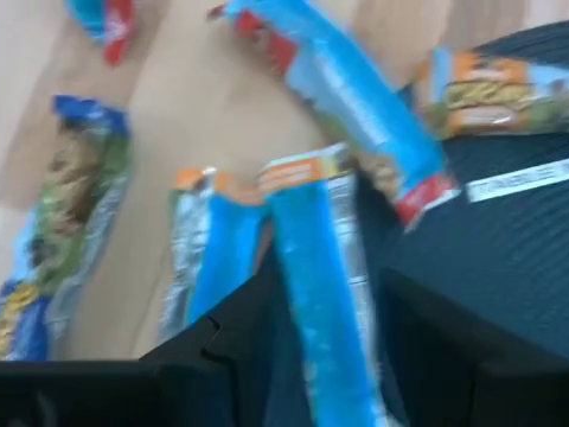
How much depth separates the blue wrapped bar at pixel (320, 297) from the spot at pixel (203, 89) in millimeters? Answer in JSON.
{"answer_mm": 33}

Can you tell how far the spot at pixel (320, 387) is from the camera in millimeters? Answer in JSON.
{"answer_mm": 146}

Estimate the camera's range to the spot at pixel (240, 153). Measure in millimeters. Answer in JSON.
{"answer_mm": 180}

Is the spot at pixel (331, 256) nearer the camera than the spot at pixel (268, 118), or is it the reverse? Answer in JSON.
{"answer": "spot at pixel (331, 256)"}

